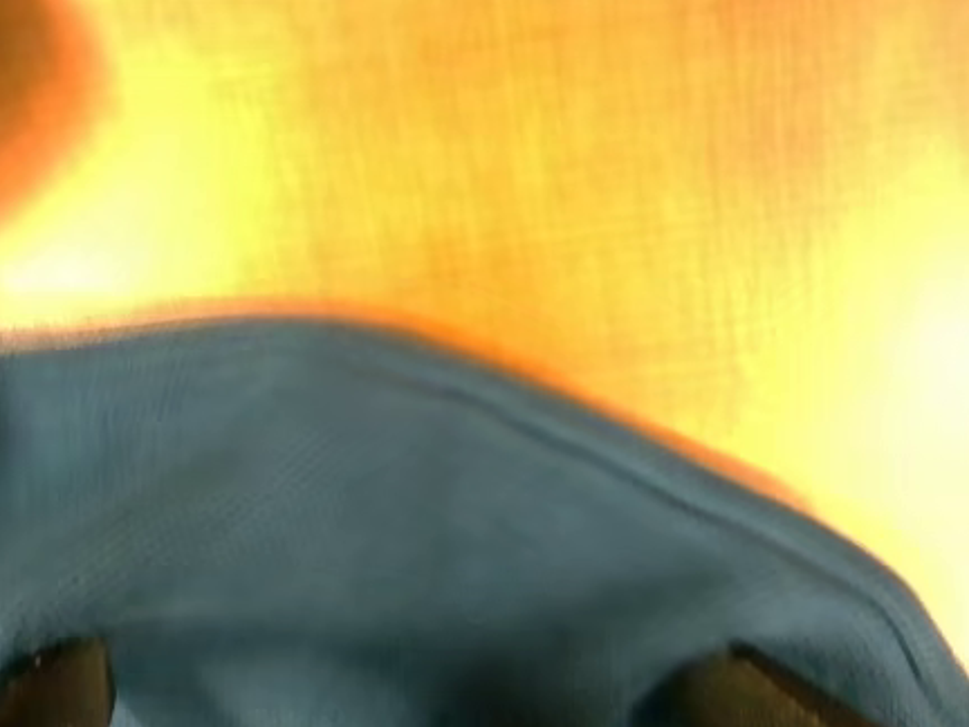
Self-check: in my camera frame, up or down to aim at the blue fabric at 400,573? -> up
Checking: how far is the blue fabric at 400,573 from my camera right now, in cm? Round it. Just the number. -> 9
